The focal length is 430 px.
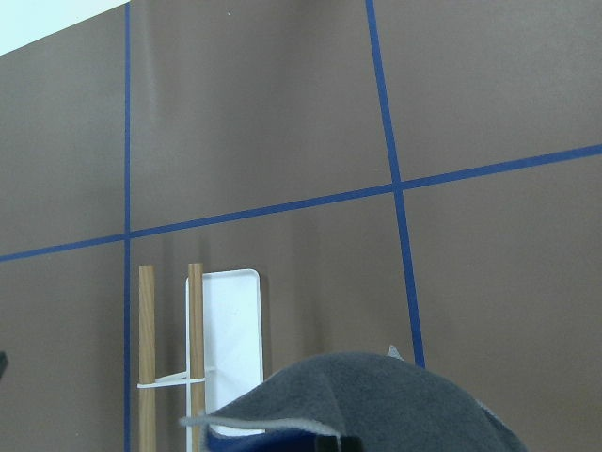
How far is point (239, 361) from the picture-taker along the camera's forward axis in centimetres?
54.7

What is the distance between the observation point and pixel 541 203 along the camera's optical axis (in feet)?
1.479

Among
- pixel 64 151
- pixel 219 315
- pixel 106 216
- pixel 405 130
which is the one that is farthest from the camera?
pixel 64 151

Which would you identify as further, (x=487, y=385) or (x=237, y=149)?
(x=237, y=149)

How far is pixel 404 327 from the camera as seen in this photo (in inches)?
18.93

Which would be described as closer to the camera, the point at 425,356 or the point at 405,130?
the point at 425,356

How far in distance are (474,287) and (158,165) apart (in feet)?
1.532

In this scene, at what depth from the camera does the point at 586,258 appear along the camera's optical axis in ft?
1.403

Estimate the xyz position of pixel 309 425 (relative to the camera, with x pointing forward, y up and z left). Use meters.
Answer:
(0.165, -0.076, -0.003)

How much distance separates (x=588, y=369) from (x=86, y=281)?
2.152ft

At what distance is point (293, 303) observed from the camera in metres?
0.534

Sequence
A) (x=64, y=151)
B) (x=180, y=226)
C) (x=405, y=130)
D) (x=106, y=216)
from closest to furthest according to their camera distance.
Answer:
(x=405, y=130) < (x=180, y=226) < (x=106, y=216) < (x=64, y=151)

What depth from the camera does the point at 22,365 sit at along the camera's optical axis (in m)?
0.686

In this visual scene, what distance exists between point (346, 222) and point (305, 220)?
5.4cm

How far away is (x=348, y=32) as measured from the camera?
0.569 meters

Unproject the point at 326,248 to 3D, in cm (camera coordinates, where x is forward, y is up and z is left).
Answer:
(53.1, -2.9, -3.0)

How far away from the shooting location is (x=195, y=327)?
46.0 cm

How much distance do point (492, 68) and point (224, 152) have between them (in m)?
0.354

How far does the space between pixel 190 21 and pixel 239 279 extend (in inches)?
16.24

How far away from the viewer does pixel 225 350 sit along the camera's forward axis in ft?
1.826

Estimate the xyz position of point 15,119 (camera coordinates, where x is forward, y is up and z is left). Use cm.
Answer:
(79.5, 19.4, 52.6)

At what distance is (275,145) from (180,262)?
0.209 m

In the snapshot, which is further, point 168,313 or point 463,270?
point 168,313
